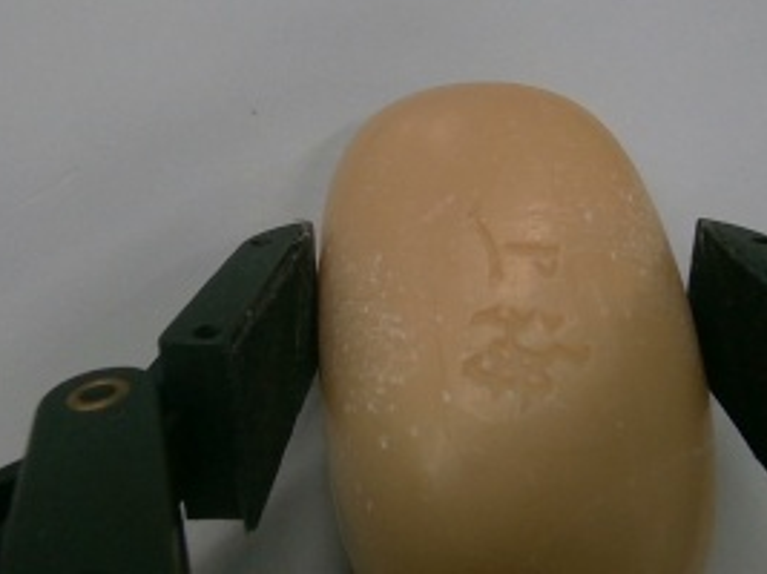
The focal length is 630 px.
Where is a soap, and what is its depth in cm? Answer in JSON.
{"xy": [512, 383], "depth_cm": 7.1}
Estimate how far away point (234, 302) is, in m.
0.07
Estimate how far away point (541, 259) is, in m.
0.08
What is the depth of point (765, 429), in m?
0.08
